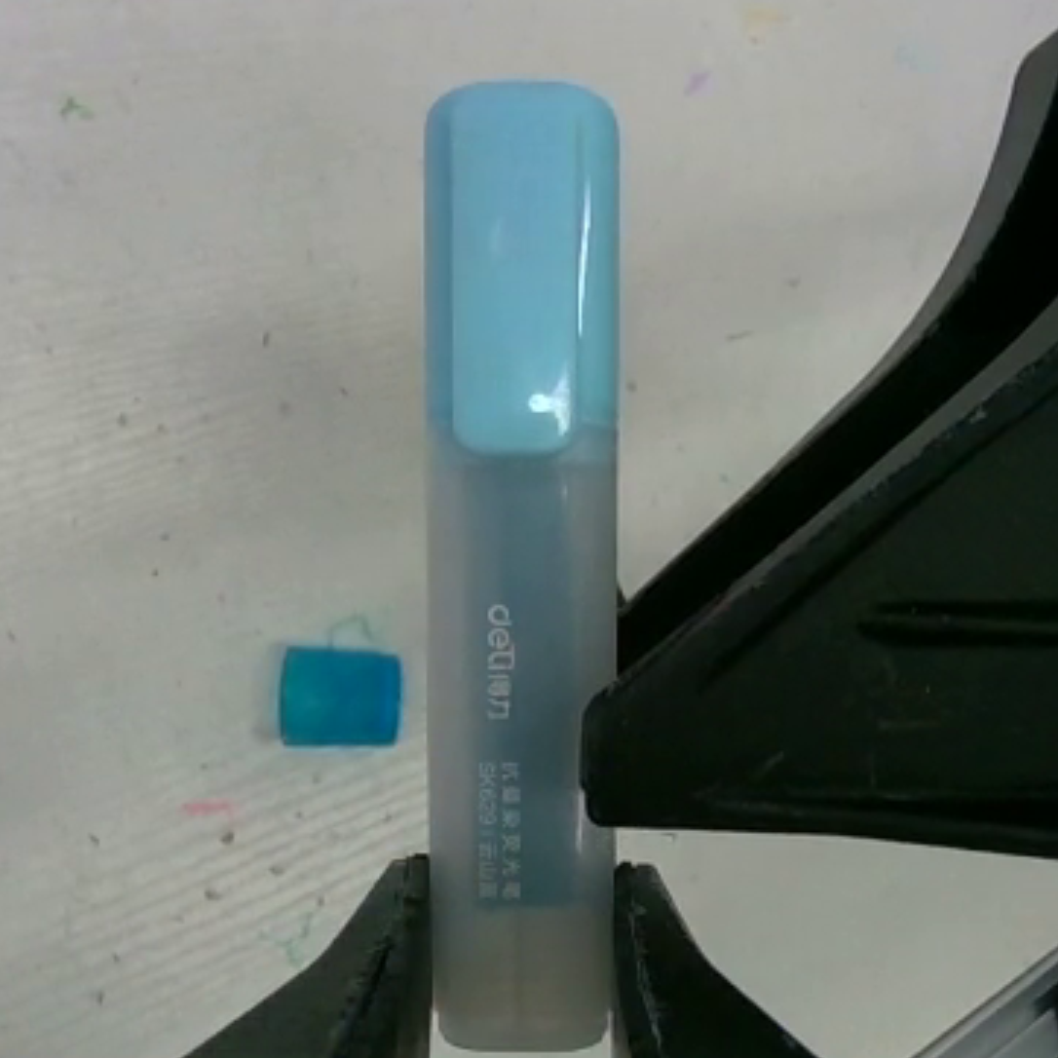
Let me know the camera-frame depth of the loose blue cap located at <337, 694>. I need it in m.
Somewhere near 0.309 metres.
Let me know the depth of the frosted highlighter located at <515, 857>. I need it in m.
Somewhere near 0.138 metres.
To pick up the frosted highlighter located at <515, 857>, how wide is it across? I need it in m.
My estimate is 0.022 metres.
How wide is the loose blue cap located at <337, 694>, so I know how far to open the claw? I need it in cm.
Maybe 3.3 centimetres.
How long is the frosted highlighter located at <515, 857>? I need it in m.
About 0.114 metres.
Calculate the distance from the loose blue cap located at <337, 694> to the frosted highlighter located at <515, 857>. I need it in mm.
roughly 183 millimetres
